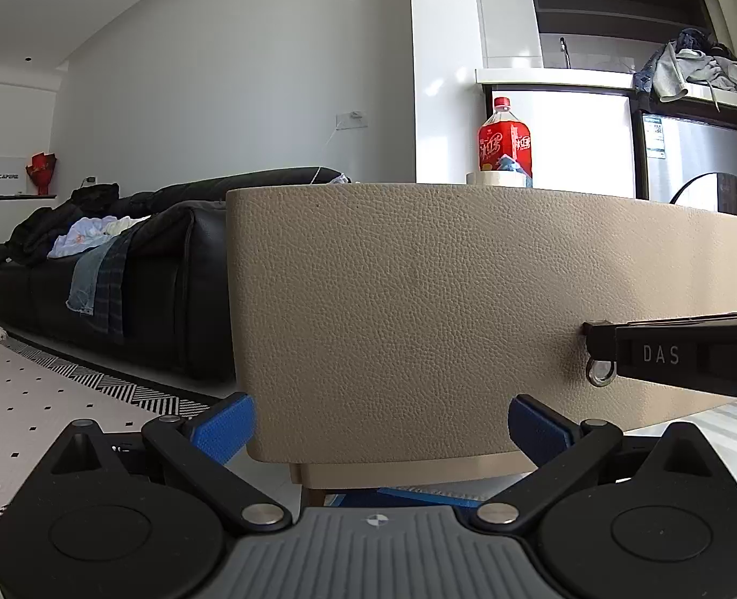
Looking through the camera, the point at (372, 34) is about 174.3 centimeters away.
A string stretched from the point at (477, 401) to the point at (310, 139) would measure 199.0 centimeters.
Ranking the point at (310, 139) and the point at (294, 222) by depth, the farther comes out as the point at (310, 139).
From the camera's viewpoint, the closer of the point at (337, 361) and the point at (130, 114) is the point at (337, 361).
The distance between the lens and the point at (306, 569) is 4.9 centimeters.
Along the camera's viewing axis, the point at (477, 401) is 20.9 centimeters out.
